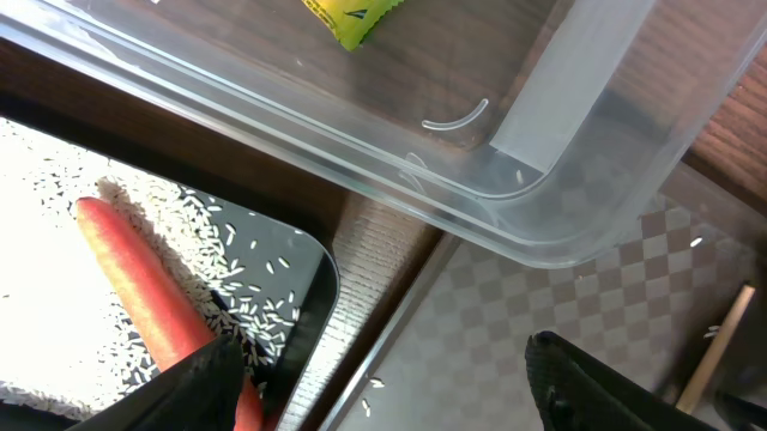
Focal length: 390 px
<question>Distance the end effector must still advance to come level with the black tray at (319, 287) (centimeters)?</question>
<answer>Around 9.2 cm forward.</answer>
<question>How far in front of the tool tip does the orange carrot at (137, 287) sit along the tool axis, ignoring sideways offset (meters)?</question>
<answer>I'd say 0.071 m.</answer>
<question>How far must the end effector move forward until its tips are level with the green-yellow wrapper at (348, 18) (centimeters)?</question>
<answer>The green-yellow wrapper at (348, 18) is 9.4 cm ahead.</answer>
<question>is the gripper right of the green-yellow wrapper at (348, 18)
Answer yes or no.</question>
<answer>Yes.</answer>
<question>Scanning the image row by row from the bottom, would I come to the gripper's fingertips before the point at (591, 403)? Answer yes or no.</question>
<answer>No.</answer>
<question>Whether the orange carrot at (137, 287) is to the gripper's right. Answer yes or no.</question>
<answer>No.</answer>
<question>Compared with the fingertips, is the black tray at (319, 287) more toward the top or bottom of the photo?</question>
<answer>The black tray at (319, 287) is closer to the top edge than the fingertips.</answer>
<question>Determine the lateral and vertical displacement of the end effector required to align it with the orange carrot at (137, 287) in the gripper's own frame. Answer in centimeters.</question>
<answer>Aligning the claw with the orange carrot at (137, 287) in the gripper's own frame takes 11.2 cm left and 3.4 cm down.</answer>
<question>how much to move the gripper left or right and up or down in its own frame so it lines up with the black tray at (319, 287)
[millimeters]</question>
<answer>Aligning the claw with the black tray at (319, 287) in the gripper's own frame takes 34 mm left and 48 mm down.</answer>
